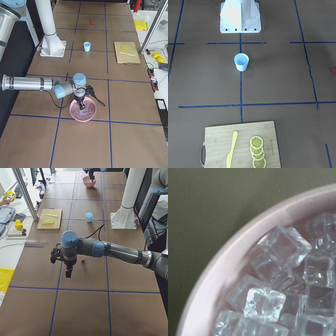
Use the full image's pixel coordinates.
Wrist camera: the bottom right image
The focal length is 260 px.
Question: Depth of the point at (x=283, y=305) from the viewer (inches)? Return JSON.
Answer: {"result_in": 7}

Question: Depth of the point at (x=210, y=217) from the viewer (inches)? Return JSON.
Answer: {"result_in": 9}

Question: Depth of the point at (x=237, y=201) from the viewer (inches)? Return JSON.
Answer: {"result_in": 9}

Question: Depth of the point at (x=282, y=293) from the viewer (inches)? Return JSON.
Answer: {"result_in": 7}

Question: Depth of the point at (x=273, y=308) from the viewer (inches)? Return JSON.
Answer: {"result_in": 7}

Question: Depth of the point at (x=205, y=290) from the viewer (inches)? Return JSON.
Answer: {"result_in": 6}

